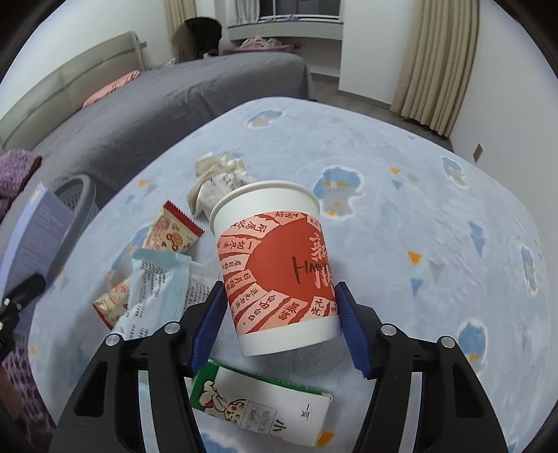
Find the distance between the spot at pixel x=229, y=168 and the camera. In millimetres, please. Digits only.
200
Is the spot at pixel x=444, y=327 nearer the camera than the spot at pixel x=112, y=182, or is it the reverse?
spot at pixel x=444, y=327
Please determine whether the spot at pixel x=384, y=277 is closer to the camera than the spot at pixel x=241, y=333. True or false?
False
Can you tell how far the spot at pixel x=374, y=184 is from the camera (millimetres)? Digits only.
233
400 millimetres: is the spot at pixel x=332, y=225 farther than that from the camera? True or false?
False
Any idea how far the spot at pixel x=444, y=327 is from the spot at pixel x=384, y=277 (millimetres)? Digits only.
78
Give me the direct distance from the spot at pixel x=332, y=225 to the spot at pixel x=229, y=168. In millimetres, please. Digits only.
115
